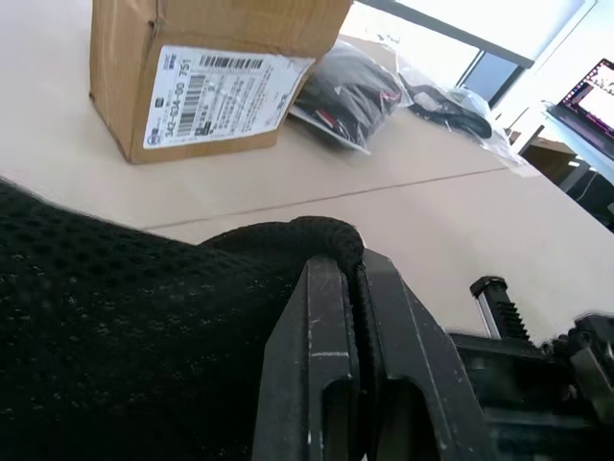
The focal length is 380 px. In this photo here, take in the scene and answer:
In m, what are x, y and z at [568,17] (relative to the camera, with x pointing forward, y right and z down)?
(1.278, 0.900, -0.738)

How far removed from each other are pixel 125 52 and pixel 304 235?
17.1cm

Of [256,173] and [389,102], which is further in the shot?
[389,102]

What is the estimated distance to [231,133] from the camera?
28.2 centimetres

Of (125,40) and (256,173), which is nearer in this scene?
(125,40)

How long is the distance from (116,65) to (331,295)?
0.717 feet

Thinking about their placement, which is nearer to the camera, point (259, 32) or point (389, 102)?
point (259, 32)

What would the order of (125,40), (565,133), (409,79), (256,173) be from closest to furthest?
(125,40) → (256,173) → (409,79) → (565,133)

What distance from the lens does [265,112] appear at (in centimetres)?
29.1

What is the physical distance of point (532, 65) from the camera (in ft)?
4.476

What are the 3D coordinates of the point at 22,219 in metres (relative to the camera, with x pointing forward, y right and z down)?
(0.088, -0.066, -0.003)

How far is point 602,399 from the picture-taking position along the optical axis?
111 millimetres

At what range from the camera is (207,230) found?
23.5 cm

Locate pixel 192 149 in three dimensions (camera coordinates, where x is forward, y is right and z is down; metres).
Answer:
(0.267, -0.080, -0.059)

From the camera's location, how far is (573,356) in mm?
124

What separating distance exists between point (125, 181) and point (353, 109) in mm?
215

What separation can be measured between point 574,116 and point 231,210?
5.128 feet

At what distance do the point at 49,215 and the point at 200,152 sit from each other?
192 millimetres

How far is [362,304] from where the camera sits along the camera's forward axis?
7.2 centimetres

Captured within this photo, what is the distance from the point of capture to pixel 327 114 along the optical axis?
348 millimetres

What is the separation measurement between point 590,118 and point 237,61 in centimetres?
157.6

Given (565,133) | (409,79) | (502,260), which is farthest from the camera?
(565,133)

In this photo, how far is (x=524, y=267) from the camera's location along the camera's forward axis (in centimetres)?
37.7
